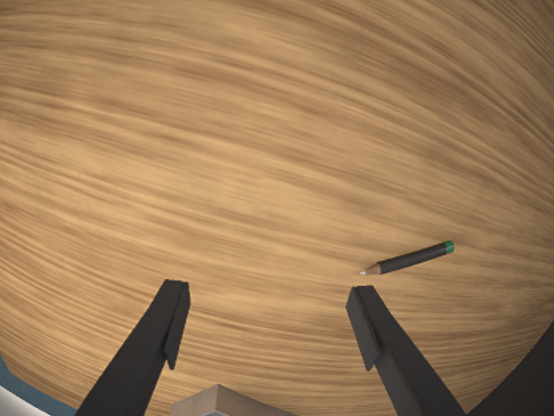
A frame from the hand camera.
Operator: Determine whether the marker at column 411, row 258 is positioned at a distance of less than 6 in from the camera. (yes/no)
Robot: no
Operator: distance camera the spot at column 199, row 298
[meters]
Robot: about 0.271 m
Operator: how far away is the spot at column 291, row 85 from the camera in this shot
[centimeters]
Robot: about 19.8 cm
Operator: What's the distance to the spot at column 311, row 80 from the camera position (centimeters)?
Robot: about 19.7 cm
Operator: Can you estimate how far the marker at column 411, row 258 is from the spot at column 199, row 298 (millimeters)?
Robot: about 213 mm
